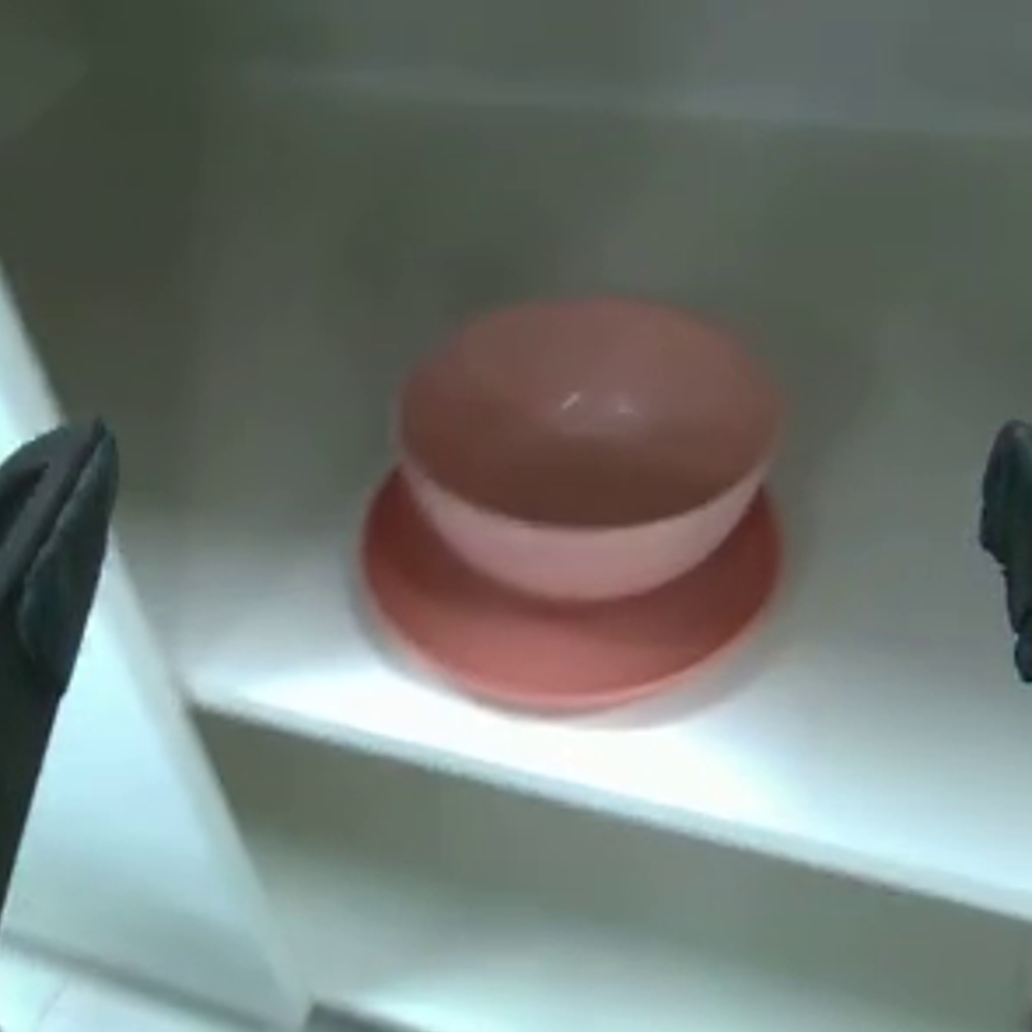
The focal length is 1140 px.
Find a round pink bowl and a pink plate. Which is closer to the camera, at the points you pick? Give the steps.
Round pink bowl: at (596, 411), depth ≈ 47.4 cm
Pink plate: at (547, 655), depth ≈ 41.2 cm
Depths: 41.2 < 47.4
Closer: pink plate
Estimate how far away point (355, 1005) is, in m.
0.630
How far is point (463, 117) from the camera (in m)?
0.707
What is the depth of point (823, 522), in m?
0.457
